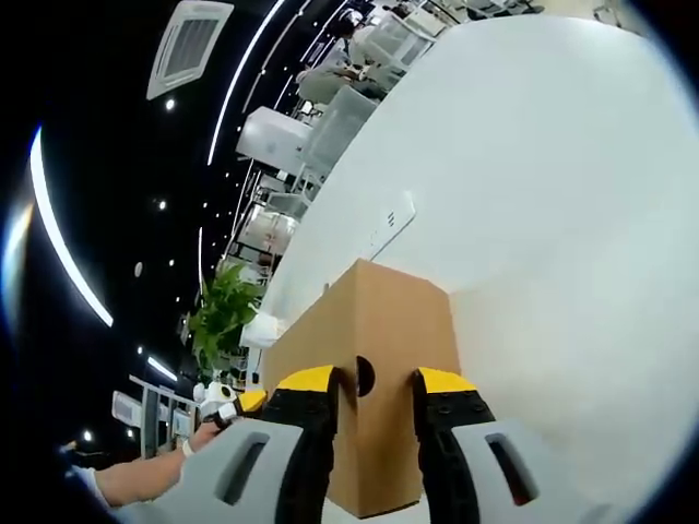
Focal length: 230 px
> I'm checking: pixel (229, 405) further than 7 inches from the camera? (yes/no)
yes
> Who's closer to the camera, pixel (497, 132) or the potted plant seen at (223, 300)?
pixel (497, 132)
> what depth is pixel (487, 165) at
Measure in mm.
roughly 193 millimetres
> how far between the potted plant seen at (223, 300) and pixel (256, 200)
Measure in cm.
roughly 520.6 centimetres
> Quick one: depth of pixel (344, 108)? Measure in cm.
roughly 83.7 centimetres
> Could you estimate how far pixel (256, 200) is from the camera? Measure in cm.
roughly 501.6 centimetres
